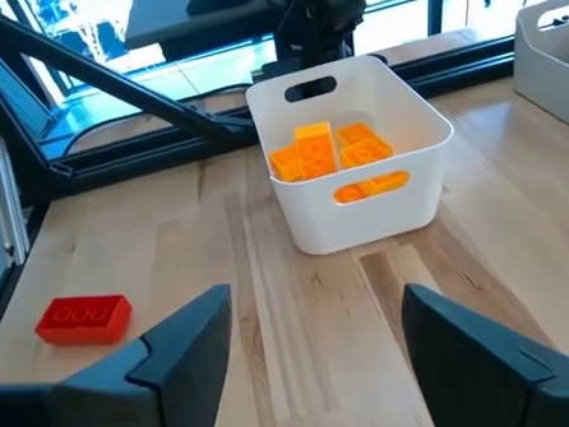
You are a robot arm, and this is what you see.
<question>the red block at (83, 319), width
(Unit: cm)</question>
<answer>3.7cm.</answer>
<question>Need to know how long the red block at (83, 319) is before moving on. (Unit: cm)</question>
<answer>6.9cm.</answer>
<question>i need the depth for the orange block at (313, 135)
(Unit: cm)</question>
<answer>36.0cm.</answer>
